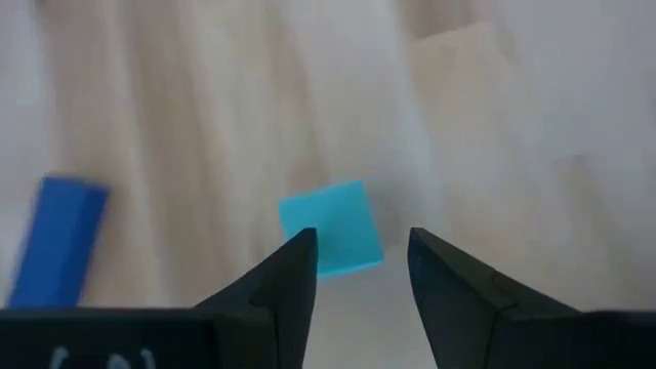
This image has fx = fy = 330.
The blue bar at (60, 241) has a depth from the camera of fifteen centimetres.
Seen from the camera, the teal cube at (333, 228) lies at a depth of twelve centimetres.
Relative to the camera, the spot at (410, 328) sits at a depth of thirteen centimetres.
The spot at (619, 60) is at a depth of thirteen centimetres.
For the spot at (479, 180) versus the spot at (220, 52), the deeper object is the spot at (220, 52).
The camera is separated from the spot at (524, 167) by thirteen centimetres.
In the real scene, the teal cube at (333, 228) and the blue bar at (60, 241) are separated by thirteen centimetres, point to point.
